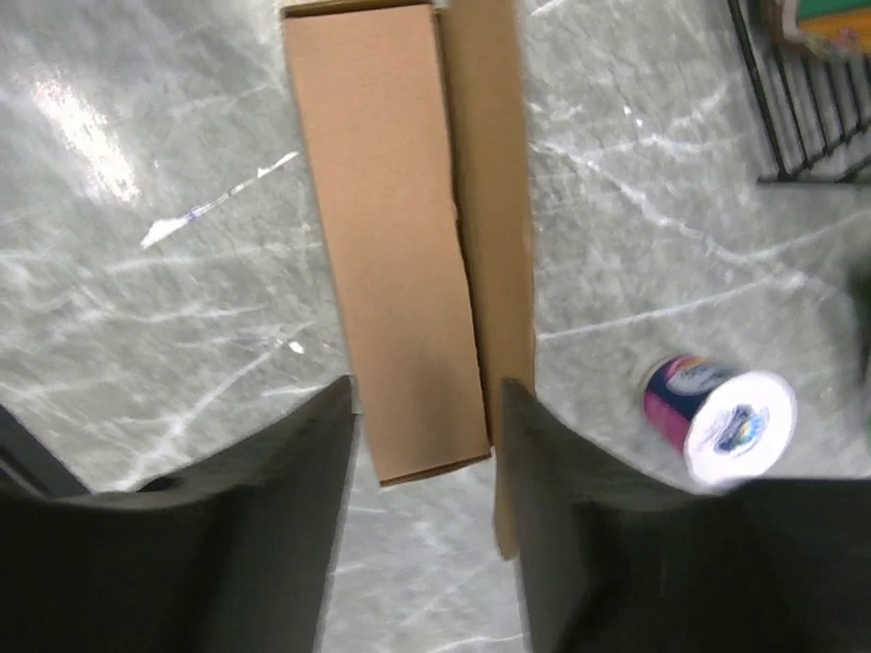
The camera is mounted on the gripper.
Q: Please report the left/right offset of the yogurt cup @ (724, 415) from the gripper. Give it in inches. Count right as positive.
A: +6.3
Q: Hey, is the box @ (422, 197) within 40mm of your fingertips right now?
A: No
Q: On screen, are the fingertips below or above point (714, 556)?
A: Above
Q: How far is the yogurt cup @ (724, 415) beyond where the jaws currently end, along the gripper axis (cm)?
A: 7.0
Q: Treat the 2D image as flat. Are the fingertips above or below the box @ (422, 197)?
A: Below
